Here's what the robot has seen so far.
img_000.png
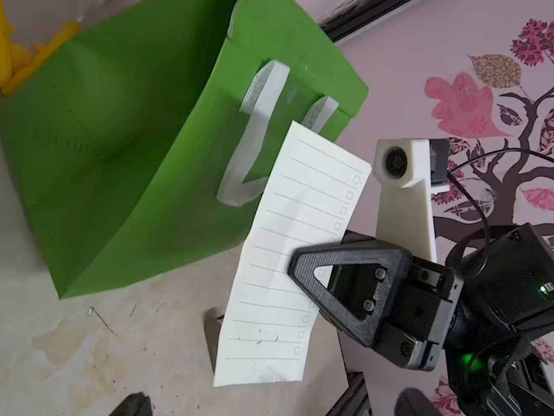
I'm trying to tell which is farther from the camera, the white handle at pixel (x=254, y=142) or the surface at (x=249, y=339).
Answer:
The white handle at pixel (x=254, y=142)
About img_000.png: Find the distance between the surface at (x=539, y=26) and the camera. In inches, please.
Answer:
27.7 inches
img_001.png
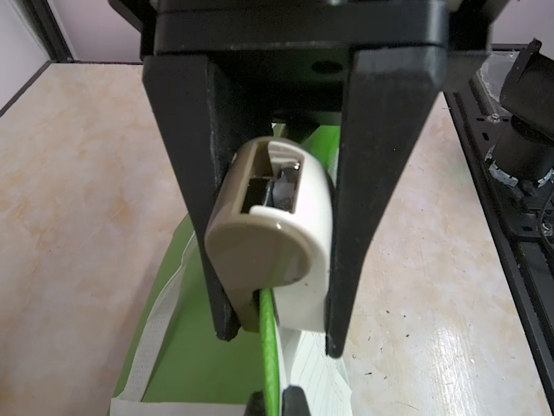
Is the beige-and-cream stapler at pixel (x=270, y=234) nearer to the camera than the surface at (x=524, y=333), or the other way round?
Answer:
The beige-and-cream stapler at pixel (x=270, y=234)
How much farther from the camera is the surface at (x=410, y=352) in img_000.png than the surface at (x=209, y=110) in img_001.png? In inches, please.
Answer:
4.9 inches
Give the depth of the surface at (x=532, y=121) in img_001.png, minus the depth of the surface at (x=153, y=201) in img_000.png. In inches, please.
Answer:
5.8 inches
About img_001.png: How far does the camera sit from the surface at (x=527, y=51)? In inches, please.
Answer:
13.8 inches
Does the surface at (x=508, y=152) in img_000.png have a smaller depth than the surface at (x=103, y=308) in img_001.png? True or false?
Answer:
False
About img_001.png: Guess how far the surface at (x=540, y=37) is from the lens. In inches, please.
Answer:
13.4 inches
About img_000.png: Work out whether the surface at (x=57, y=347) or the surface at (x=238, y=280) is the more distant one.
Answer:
The surface at (x=57, y=347)
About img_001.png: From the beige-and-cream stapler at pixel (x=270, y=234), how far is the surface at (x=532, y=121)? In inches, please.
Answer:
15.6 inches
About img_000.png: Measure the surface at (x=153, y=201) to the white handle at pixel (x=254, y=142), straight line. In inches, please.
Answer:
3.3 inches
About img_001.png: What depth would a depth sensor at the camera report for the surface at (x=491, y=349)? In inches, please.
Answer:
12.4 inches
